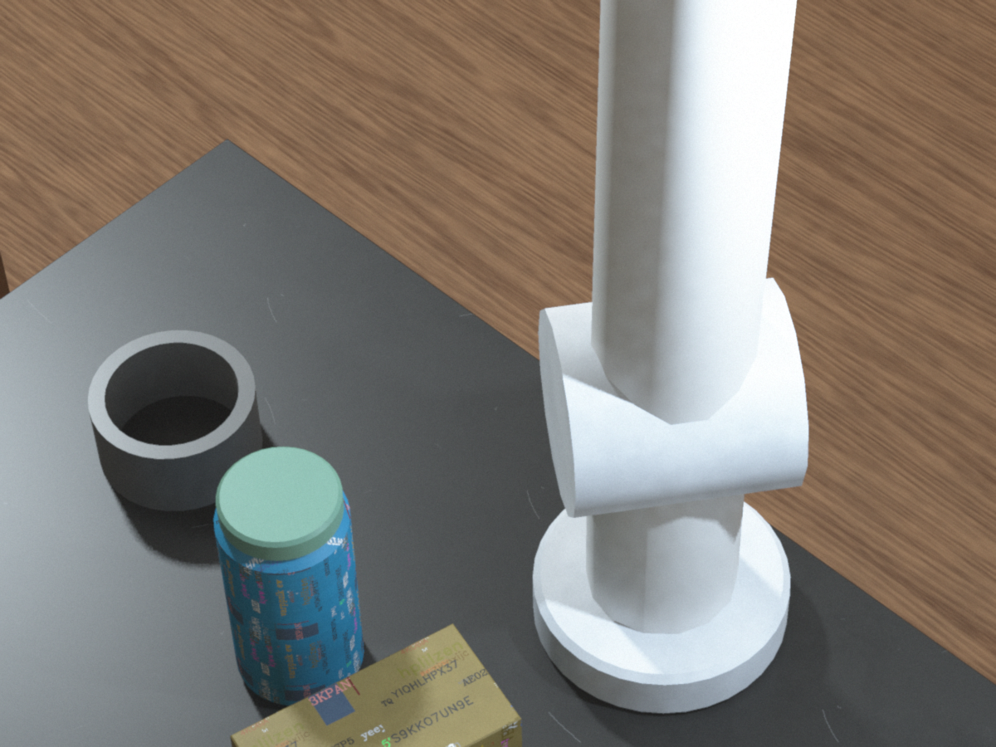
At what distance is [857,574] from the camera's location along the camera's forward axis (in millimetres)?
2635

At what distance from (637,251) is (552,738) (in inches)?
13.43

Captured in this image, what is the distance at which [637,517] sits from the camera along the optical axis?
4.404ft

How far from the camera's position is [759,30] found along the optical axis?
1.074 m

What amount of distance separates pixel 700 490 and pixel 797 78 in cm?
184.5

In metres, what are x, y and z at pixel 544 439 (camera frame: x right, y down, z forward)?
(0.027, 0.038, 1.546)

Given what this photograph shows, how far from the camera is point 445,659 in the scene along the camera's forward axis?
4.474 ft

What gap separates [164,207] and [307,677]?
1.279 ft

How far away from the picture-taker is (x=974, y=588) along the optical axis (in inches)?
103.22

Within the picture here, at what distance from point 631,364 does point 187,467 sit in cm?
34.0

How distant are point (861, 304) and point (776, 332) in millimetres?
1600

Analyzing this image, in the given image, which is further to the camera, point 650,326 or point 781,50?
point 650,326

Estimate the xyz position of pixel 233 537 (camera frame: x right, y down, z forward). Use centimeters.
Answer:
(-13.2, 8.2, 132.8)

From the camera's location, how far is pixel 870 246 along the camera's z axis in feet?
9.570

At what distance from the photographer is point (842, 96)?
3068mm

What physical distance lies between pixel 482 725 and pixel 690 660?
0.427 ft

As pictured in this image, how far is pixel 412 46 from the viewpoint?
313.6cm

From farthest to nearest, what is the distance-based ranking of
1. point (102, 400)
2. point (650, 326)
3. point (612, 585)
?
point (102, 400), point (612, 585), point (650, 326)

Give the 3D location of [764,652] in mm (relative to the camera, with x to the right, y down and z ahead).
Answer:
(142, 149, 1421)

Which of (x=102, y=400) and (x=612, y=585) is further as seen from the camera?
(x=102, y=400)

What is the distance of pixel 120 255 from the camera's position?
1.646 m

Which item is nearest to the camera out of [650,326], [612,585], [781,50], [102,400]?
[781,50]

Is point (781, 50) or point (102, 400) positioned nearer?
point (781, 50)
